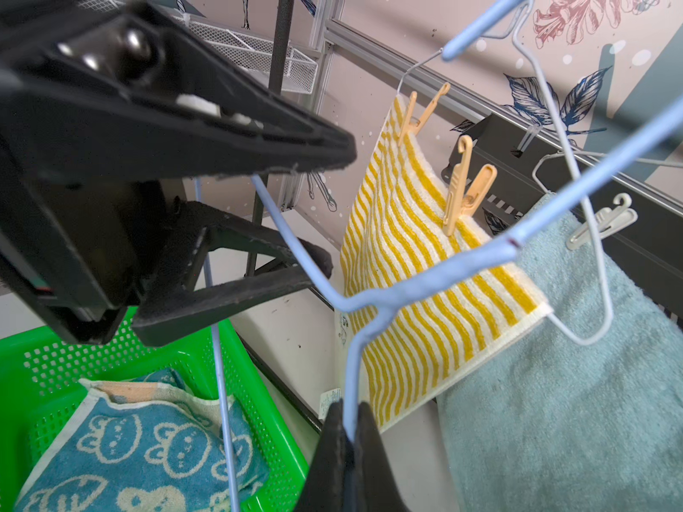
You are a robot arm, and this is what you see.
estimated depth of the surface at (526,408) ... 32 cm
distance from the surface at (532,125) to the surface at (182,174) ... 51 cm
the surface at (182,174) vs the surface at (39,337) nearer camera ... the surface at (182,174)
